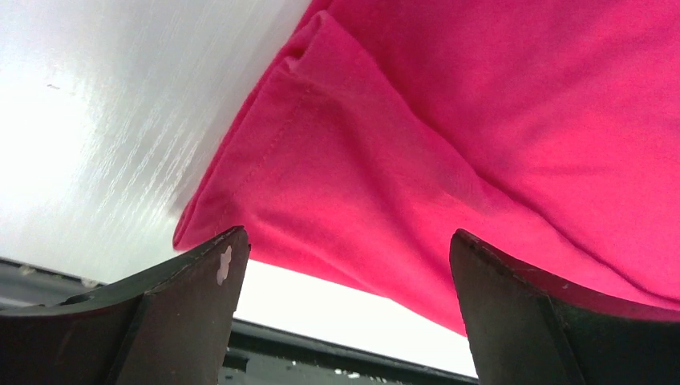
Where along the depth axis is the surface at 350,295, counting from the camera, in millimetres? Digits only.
218
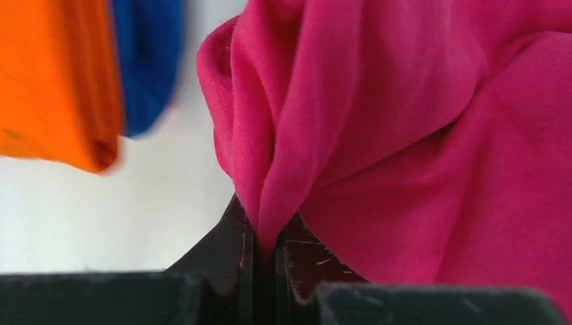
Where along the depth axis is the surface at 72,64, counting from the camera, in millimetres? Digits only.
154
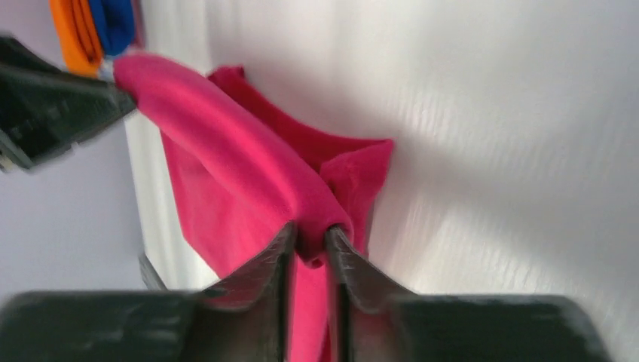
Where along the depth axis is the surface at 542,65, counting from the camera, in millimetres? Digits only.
114
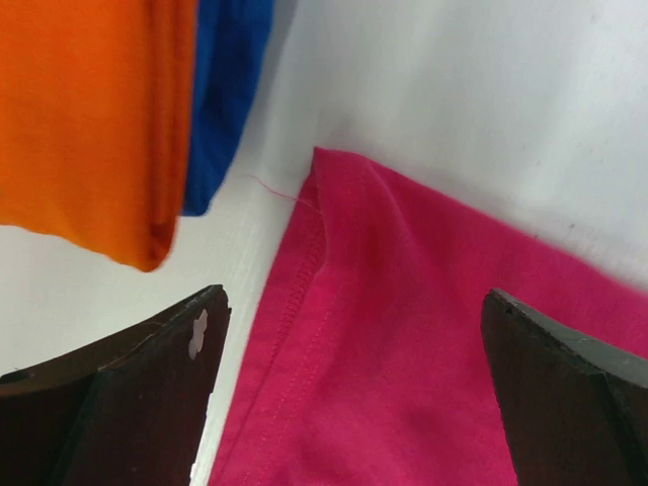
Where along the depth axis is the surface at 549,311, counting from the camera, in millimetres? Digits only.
169
